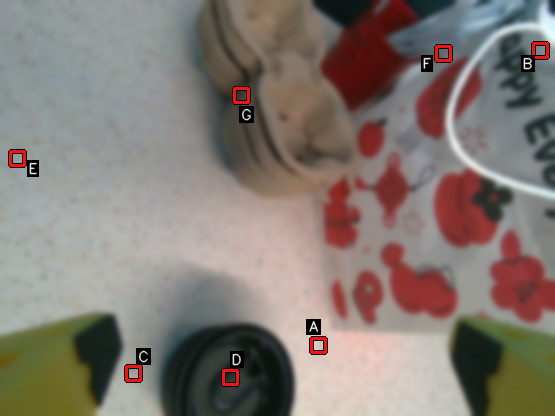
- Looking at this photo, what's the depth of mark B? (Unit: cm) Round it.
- The depth is 19 cm.
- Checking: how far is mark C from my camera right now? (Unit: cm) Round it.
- That's 27 cm.
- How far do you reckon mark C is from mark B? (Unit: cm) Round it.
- Around 36 cm, point to point.
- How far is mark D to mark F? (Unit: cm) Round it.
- Around 40 cm, point to point.
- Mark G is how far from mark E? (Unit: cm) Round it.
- I get 19 cm.
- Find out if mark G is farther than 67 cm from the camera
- no
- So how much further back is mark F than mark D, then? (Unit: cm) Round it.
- Roughly 13 cm farther from the camera.
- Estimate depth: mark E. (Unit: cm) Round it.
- The depth is 27 cm.
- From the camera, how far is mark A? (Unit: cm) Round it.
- It's 36 cm away.
